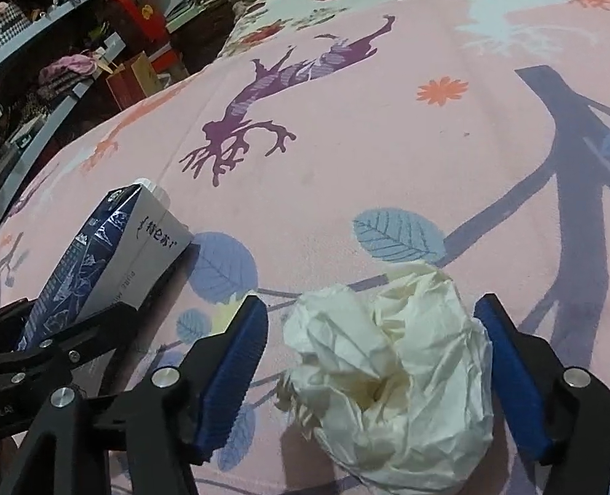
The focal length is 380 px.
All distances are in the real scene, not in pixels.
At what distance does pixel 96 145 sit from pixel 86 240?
0.421m

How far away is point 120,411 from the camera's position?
0.244ft

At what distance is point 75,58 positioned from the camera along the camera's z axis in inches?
50.82

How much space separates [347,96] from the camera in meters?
0.245

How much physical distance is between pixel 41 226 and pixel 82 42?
1.705 meters

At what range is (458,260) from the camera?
13.3 cm

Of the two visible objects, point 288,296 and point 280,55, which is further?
point 280,55

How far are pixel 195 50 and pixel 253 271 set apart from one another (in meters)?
1.911

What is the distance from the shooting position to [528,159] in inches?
5.67

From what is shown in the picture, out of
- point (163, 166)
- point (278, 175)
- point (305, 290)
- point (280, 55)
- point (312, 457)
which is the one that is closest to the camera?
point (312, 457)

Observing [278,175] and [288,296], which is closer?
[288,296]

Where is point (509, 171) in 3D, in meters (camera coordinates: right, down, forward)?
(0.088, -0.033, 0.146)

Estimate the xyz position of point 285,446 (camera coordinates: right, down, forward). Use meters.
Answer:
(-0.009, 0.071, 0.123)

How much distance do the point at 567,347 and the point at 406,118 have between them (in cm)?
15.1

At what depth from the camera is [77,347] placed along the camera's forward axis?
0.457 ft

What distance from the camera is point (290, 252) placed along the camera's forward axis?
17.6cm

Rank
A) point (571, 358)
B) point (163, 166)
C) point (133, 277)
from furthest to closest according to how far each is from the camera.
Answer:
point (163, 166) > point (133, 277) > point (571, 358)

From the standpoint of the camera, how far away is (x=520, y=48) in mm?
199

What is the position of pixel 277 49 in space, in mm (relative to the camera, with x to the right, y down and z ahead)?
(-40, -228, 399)

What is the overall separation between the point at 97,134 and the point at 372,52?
498mm

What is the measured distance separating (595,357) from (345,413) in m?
0.079

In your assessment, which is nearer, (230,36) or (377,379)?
(377,379)

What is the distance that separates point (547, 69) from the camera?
174mm
